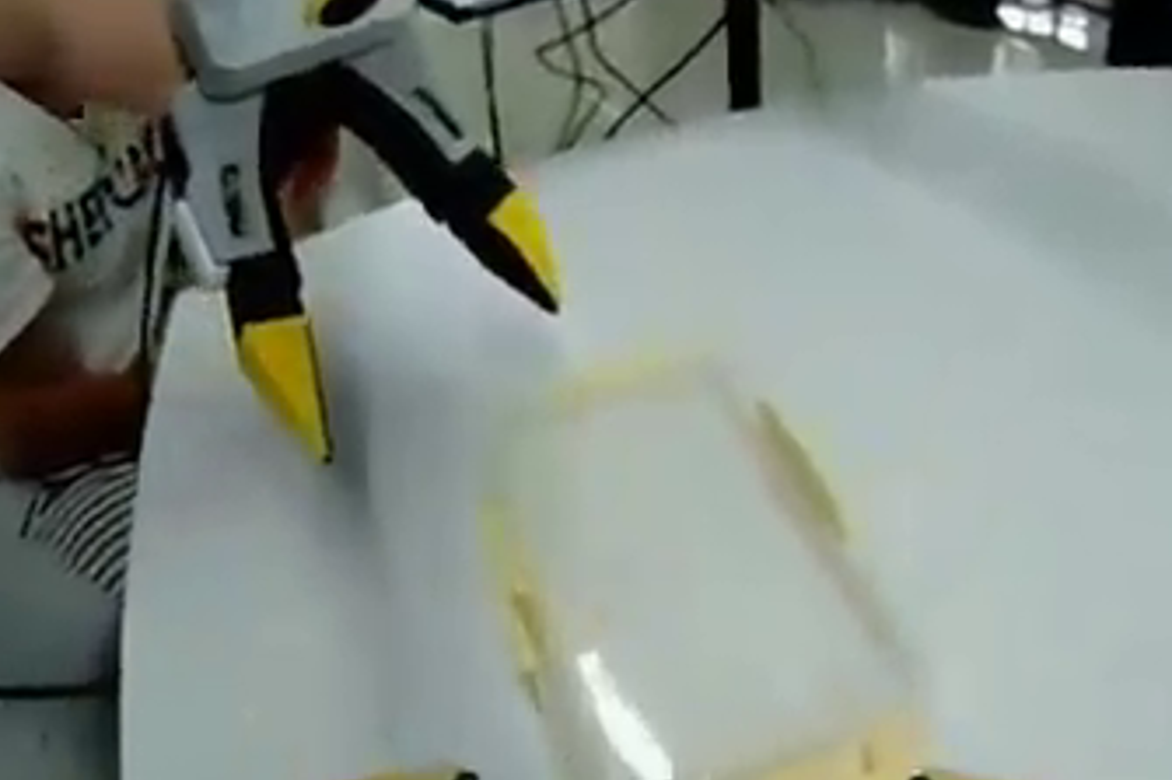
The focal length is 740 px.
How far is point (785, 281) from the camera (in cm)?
35.8
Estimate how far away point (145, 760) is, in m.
0.195
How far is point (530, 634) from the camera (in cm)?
22.3
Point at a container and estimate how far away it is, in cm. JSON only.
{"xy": [680, 603], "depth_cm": 23.1}
